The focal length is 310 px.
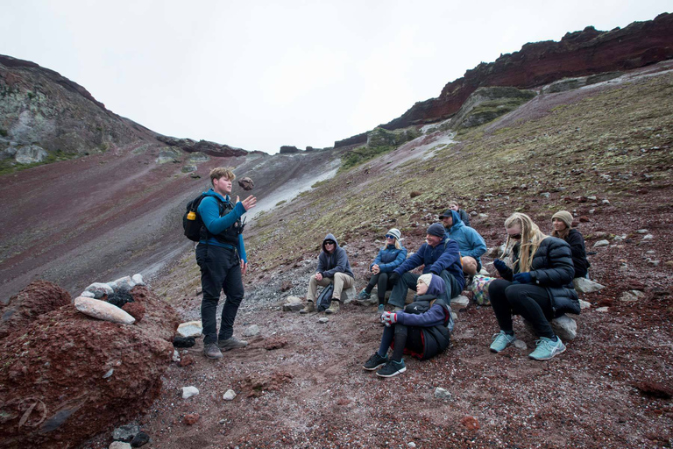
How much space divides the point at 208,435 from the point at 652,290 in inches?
246

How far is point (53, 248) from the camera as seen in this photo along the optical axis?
25312mm

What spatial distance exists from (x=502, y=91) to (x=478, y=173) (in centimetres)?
2970

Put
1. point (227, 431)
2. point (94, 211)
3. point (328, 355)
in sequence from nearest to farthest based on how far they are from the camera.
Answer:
point (227, 431) → point (328, 355) → point (94, 211)

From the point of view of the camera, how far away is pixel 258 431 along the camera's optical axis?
10.5 feet

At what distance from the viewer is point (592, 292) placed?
5.10m

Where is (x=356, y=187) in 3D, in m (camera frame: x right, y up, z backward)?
(1.62, 3.07, -25.61)

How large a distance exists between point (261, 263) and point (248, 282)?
7.15 ft

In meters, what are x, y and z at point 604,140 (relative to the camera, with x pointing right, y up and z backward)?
(11.33, 3.54, -13.16)

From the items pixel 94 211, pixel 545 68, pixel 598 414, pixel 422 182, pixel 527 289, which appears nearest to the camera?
pixel 598 414

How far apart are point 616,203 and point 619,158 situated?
4165 mm

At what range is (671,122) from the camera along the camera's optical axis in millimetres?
12086

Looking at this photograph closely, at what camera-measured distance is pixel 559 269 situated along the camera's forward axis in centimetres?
394

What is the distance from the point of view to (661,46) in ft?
116

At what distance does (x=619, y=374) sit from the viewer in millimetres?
3271

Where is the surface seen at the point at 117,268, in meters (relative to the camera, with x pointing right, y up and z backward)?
(-14.51, -2.94, -20.64)

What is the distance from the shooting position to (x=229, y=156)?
65.2 m

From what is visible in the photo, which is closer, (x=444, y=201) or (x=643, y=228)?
(x=643, y=228)

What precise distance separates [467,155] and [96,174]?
4629 cm

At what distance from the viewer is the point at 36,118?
43375 millimetres

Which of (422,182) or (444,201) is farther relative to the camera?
(422,182)

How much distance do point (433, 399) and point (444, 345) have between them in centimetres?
103
